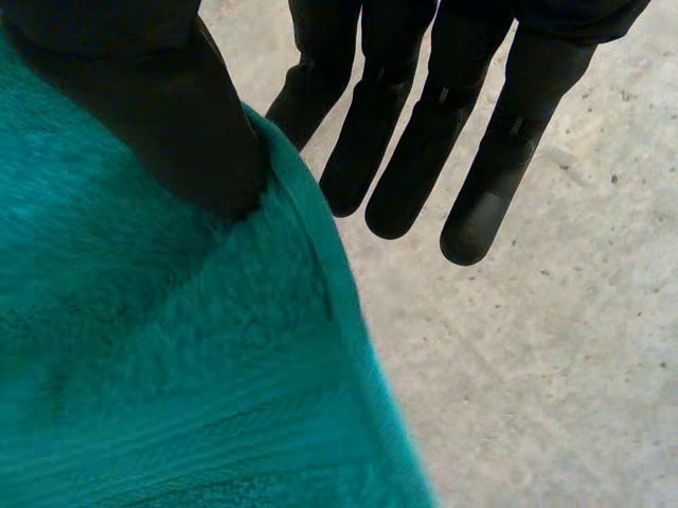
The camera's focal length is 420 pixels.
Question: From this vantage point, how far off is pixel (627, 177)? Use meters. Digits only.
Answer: 0.540

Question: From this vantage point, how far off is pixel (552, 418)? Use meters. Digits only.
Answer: 0.556

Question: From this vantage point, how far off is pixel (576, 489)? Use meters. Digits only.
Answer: 0.546

